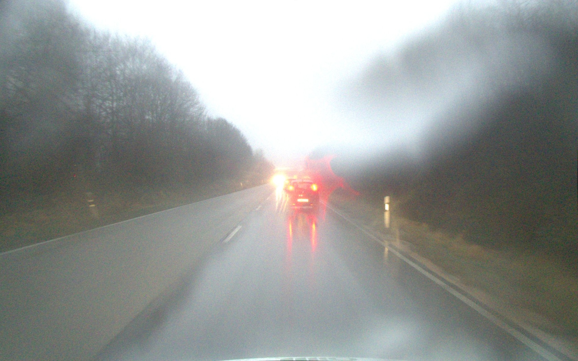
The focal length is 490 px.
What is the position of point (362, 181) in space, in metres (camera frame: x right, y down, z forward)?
(2.22, 0.12, 15.58)

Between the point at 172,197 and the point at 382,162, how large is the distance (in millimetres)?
16946

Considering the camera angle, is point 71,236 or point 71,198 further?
point 71,198

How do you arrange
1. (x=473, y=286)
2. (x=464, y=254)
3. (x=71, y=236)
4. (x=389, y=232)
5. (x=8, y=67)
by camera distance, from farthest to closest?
(x=8, y=67)
(x=389, y=232)
(x=71, y=236)
(x=464, y=254)
(x=473, y=286)

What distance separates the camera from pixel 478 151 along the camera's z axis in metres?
22.8

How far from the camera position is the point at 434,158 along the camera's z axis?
82.8ft

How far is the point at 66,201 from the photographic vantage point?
19.8 metres

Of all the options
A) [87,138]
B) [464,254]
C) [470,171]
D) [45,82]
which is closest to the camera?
[464,254]

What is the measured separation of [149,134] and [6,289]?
93.7 feet

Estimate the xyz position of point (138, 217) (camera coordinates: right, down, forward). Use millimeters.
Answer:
(-5587, 1361, 17556)

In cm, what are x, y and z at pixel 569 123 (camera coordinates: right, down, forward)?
(749, -139, 1320)

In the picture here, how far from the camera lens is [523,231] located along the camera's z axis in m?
15.3

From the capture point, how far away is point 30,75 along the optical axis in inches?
707

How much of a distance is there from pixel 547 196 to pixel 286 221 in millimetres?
10989

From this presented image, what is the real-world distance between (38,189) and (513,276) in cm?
1777

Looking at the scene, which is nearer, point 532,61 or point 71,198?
point 532,61

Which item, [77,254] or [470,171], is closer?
[77,254]

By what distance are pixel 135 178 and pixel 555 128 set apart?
23.2 metres

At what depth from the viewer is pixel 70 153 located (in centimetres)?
2258

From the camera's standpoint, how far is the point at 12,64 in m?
17.6

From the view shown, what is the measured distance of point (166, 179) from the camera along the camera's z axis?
38737 mm

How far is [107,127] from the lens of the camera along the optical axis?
2825 centimetres

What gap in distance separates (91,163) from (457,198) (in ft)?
57.5
